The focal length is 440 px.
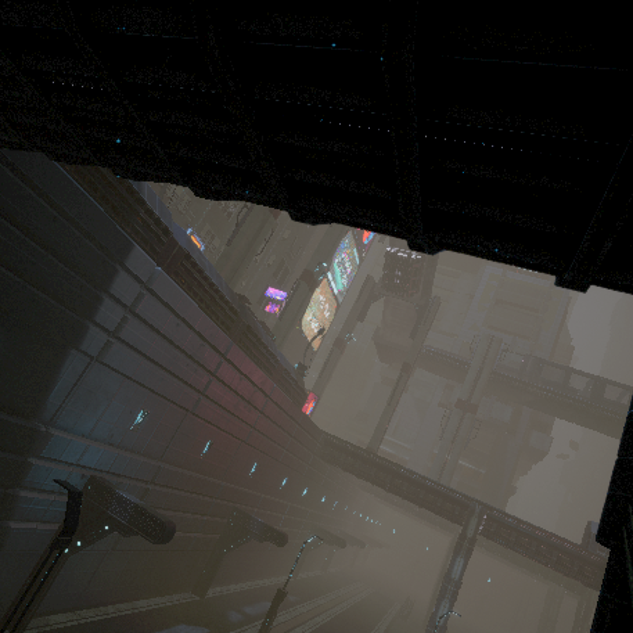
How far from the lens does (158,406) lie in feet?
56.6

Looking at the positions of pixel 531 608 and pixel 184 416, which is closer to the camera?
pixel 184 416

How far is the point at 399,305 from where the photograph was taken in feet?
161

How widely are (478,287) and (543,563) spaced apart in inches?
1727

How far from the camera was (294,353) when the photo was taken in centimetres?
5064

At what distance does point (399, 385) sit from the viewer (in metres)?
42.2

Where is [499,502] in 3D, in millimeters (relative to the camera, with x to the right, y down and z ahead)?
(22271, 22672, 52437)

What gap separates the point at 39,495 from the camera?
13370mm

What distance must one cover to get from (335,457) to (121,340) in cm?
2489

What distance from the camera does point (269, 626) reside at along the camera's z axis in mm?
21842

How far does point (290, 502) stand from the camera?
34637 millimetres

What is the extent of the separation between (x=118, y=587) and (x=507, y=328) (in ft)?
186

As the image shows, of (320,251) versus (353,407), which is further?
(353,407)

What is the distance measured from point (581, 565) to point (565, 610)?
60.1m

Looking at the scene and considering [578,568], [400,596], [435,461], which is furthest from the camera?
[400,596]

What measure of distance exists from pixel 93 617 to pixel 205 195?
18.4 meters

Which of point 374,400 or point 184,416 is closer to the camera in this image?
point 184,416

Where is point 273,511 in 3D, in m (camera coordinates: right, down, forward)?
(-3.06, 14.09, 31.11)

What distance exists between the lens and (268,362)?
997 inches

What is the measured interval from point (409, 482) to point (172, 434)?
2120 cm

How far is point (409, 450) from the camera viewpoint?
60.6 meters

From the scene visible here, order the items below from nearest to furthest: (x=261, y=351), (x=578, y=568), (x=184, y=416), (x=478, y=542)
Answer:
(x=184, y=416), (x=261, y=351), (x=578, y=568), (x=478, y=542)

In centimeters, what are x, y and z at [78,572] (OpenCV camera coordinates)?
(-877, 948, 1593)
